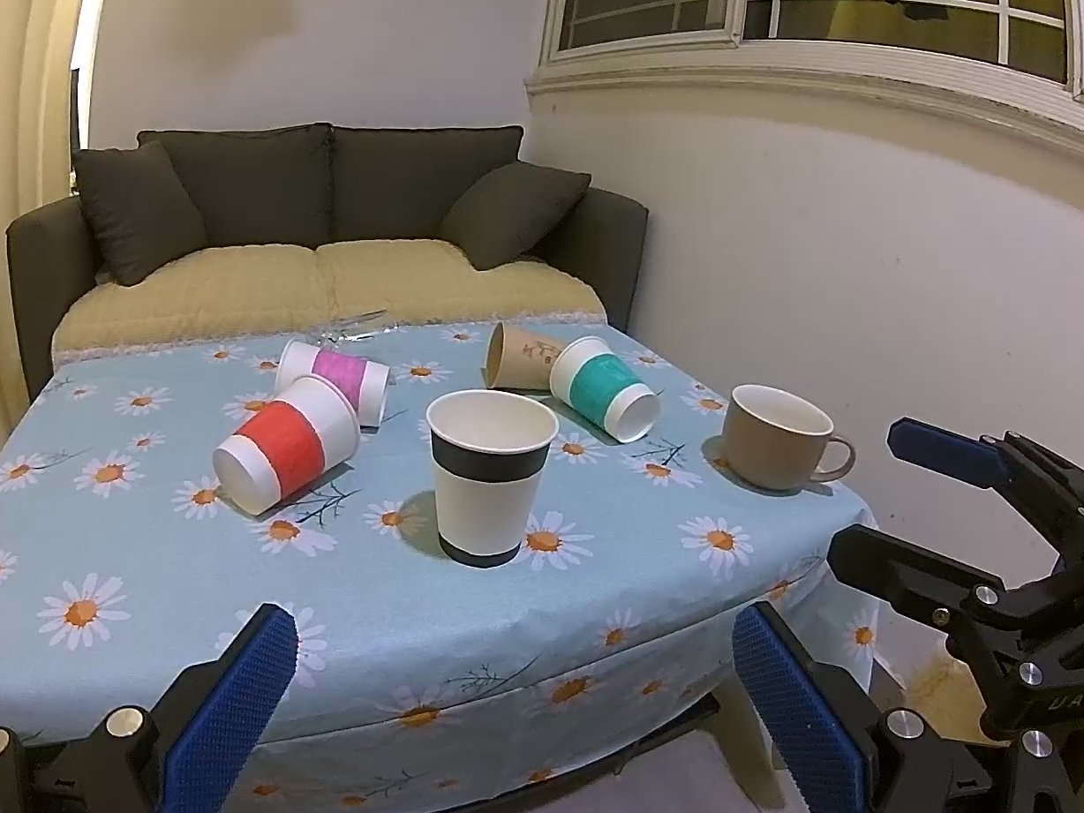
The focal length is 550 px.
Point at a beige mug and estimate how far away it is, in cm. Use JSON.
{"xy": [778, 438], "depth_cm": 41.6}
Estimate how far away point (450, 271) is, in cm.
109.6
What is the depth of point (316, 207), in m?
1.269
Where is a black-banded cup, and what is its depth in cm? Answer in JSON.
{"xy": [493, 438], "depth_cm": 29.9}
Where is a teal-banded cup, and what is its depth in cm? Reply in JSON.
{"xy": [591, 379], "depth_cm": 49.3}
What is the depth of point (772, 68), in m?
0.698
